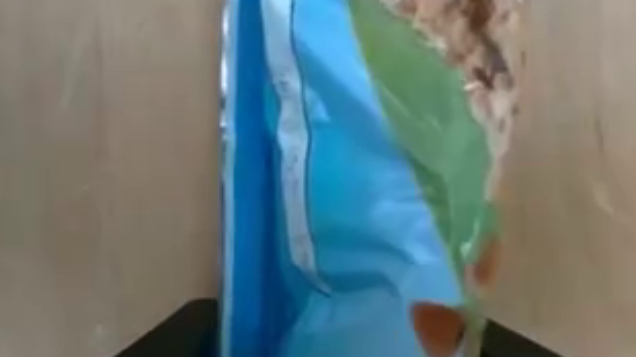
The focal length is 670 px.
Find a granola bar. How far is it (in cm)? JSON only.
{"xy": [370, 146], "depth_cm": 6.8}
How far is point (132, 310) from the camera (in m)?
0.10
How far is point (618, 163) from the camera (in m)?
0.10
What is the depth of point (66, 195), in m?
0.10
